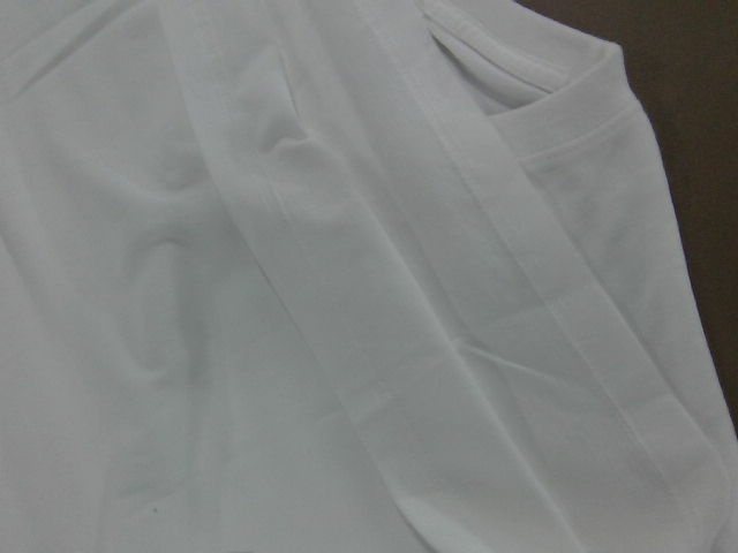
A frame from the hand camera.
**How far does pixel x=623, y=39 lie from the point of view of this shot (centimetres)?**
About 21.3 centimetres.

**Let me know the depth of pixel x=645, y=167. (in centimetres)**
About 20.6 centimetres.

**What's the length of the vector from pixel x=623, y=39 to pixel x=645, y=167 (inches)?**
About 2.1 inches.

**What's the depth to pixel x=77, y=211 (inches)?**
About 10.6 inches.

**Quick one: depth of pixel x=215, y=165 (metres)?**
About 0.250 metres.

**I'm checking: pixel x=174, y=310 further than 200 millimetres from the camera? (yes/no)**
Yes.

